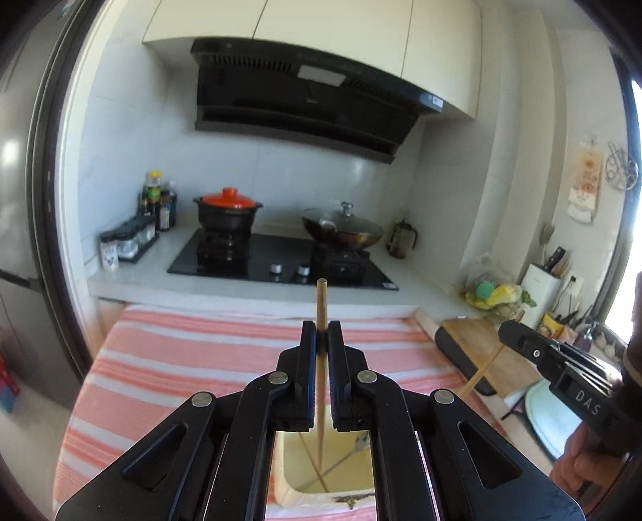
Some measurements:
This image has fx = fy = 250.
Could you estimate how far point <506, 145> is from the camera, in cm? approx. 68.6 cm
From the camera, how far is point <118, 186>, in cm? approx. 59.9 cm
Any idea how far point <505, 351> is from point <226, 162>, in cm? approx. 124.8 cm
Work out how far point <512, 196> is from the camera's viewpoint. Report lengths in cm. approx. 76.9 cm
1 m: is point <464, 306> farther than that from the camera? no
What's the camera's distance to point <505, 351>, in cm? approx. 53.4 cm
